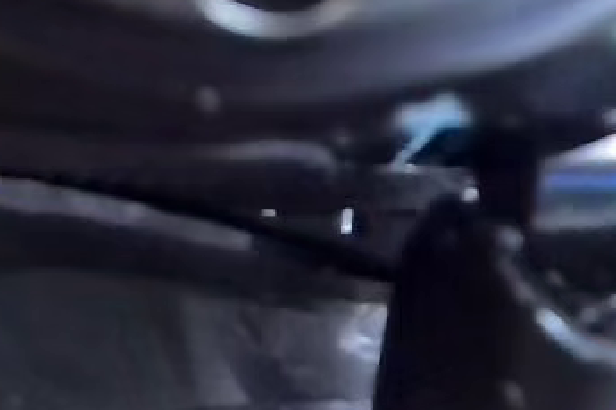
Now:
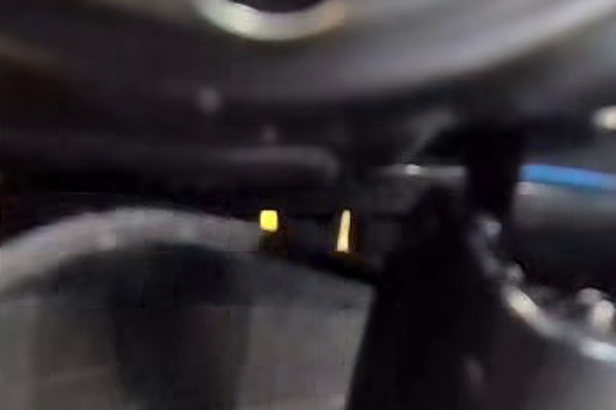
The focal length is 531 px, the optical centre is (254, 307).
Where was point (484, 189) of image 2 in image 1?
on the gripper
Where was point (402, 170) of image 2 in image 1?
on the gripper
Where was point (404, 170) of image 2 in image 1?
on the gripper
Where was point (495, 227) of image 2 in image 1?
on the gripper
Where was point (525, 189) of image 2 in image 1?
moved
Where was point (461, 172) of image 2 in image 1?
on the gripper
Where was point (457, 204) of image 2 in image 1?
on the gripper
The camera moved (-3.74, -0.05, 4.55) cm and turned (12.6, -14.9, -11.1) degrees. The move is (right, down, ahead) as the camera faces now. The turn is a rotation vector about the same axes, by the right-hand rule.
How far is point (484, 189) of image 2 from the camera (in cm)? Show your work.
Match in image 1: it moves with the camera, so can't triangulate
Depth by eye ≈ 5.4 cm
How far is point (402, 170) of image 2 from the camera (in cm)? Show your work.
Match in image 1: it moves with the camera, so can't triangulate
Depth by eye ≈ 6.2 cm
